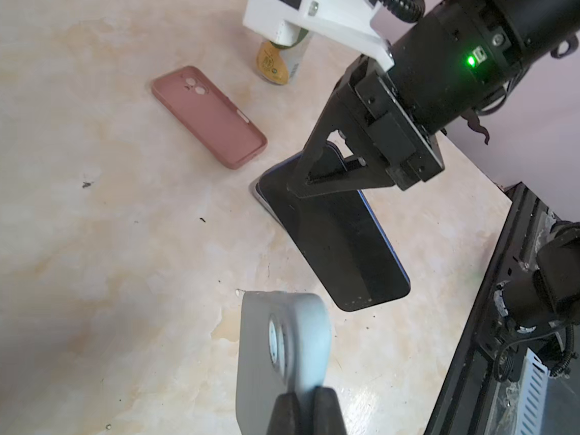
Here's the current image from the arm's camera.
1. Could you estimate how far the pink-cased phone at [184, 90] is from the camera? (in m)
0.451
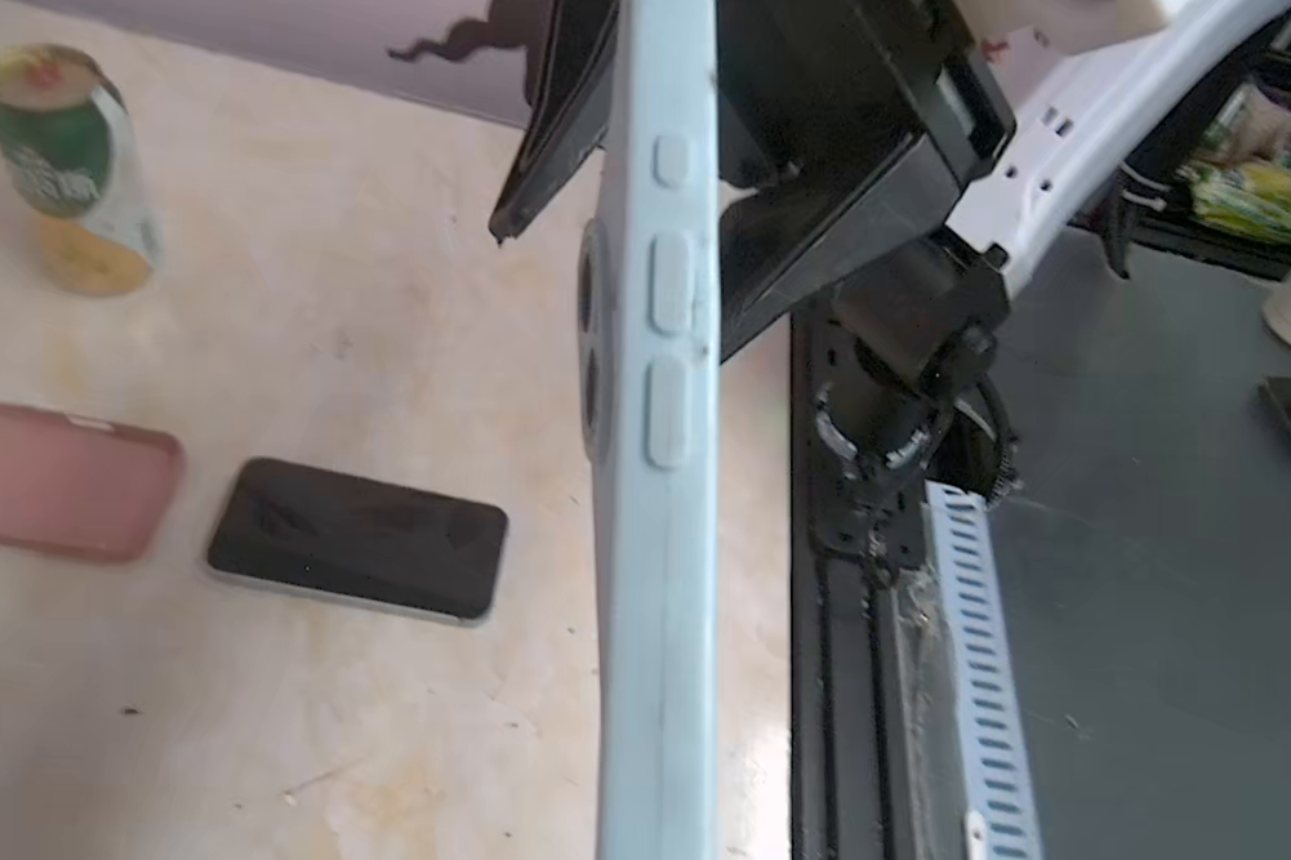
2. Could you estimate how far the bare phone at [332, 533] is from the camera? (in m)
0.462
